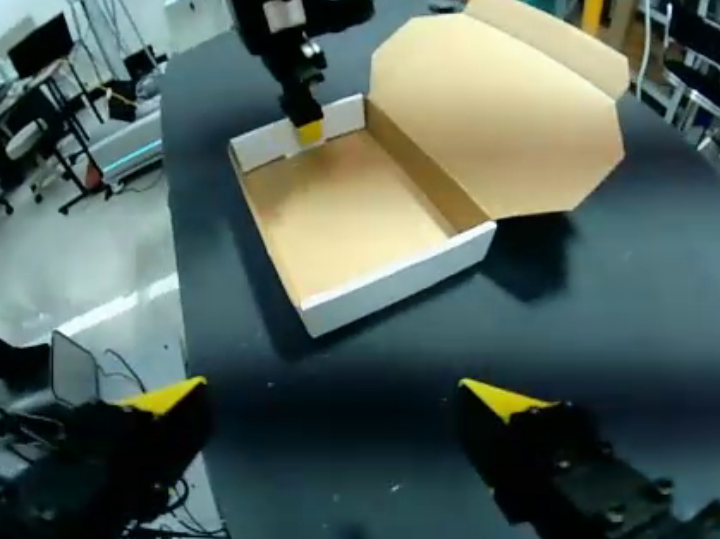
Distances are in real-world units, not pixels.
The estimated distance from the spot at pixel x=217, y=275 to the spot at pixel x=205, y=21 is 2.860 metres.
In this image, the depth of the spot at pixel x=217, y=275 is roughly 0.274 metres.
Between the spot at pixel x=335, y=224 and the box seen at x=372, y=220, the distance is 0.030 metres.
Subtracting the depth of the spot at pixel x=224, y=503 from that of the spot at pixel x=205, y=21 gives 1.932 metres.
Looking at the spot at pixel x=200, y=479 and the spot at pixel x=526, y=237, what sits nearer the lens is the spot at pixel x=526, y=237.
